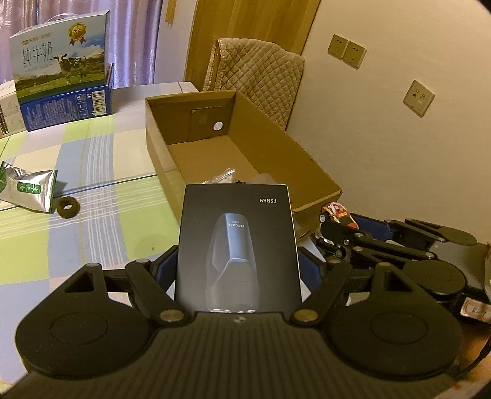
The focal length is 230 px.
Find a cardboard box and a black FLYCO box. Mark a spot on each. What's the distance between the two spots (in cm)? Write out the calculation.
Cardboard box: at (186, 149), depth ≈ 50.7 cm
Black FLYCO box: at (237, 261), depth ≈ 13.2 cm
Difference in the image plane ≈ 18.7 cm
Depth difference = 50.7 - 13.2 = 37.5 cm
Straight-line distance = √(difference in the image plane² + depth difference²) = √(18.7² + 37.5²) = 41.9 cm
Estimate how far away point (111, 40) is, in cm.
104.1
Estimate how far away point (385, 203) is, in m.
0.68
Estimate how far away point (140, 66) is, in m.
1.27
